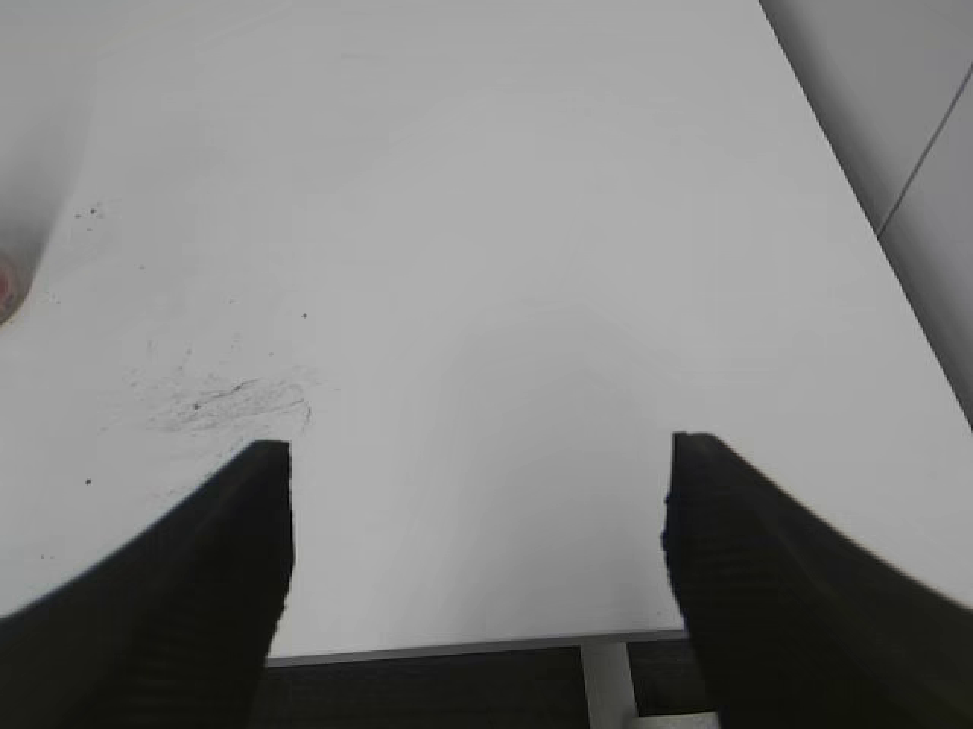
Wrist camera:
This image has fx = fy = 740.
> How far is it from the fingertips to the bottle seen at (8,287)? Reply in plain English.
427 mm.
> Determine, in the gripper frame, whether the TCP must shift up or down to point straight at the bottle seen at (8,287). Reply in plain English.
Move down.
